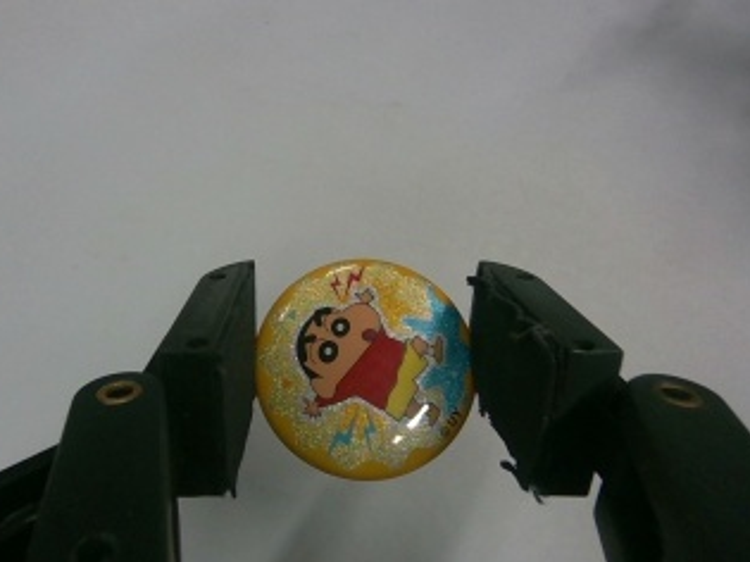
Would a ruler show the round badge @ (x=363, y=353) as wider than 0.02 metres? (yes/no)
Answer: Yes.
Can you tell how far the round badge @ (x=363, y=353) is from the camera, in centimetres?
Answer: 8.9
